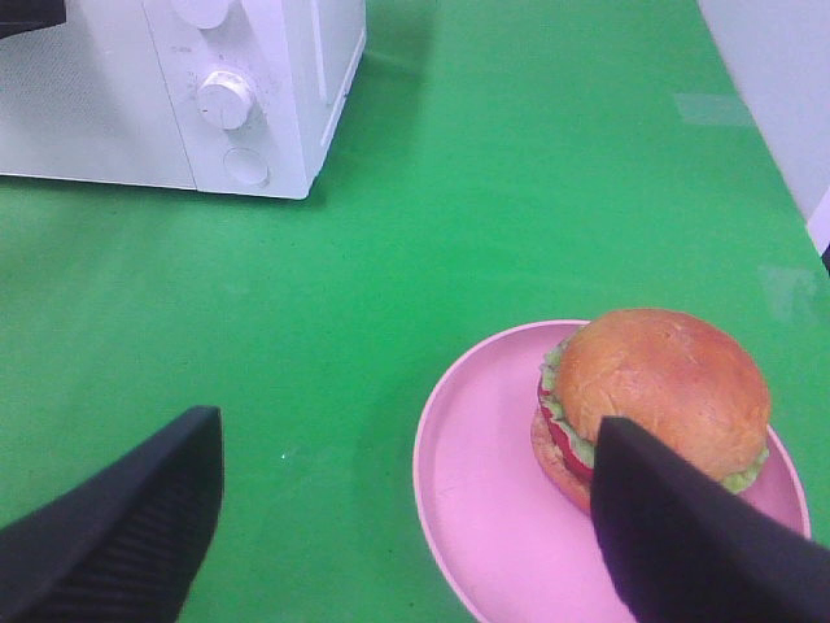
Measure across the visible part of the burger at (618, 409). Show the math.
Actual size ≈ 12.9 cm
Opposite edges: (533, 421), (766, 389)
Size in pixels = sqrt((766 - 533)^2 + (421 - 389)^2) = 235 px
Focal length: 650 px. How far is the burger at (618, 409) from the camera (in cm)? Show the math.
Distance = focal length * actual size / size in pixels = 650 * 12.9 / 235 = 35.7 cm
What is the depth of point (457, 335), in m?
0.465
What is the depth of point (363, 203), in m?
0.558
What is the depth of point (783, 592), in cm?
6.9
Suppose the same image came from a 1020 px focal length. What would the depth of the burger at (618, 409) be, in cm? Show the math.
Distance = focal length * actual size / size in pixels = 1020 * 12.9 / 235 = 56.0 cm
